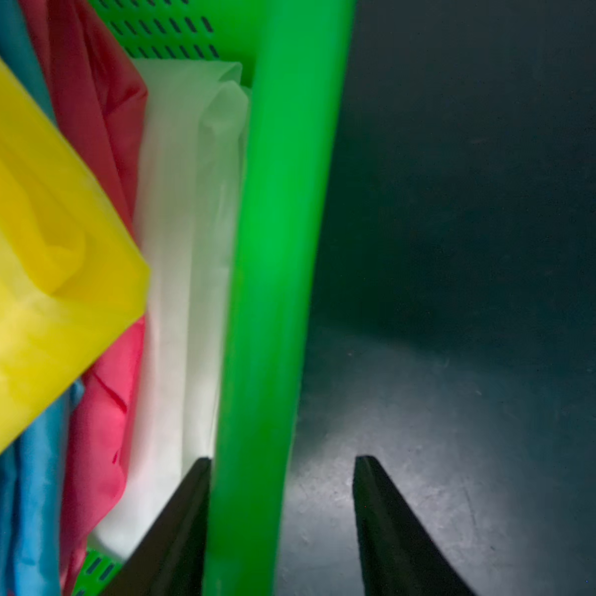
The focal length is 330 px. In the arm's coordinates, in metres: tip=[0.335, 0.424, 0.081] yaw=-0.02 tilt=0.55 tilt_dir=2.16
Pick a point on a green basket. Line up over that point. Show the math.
Green basket: pixel (182, 30)
Going straight down, the gripper lands at: (288, 486)
Offset right in the picture ≈ -0.047 m
Offset up in the picture ≈ 0.139 m
Picture right, in the arm's axes = (cos(yaw), sin(yaw)) = (cos(-0.02), sin(-0.02)) = (1.000, -0.020)
Picture up, in the arm's axes = (-sin(yaw), cos(yaw)) = (0.020, 1.000)
Move = offset right × picture right + offset up × picture up = -0.047 × (1.000, -0.020) + 0.139 × (0.020, 1.000) = (-0.044, 0.140) m
New position = tip + move = (0.335, 0.424) + (-0.044, 0.140) = (0.291, 0.564) m
Length of the move = √((-0.044)² + 0.140²) = 0.147 m
Lined up to begin with (within 0.02 m)? 0.147 ≥ 0.02, so no
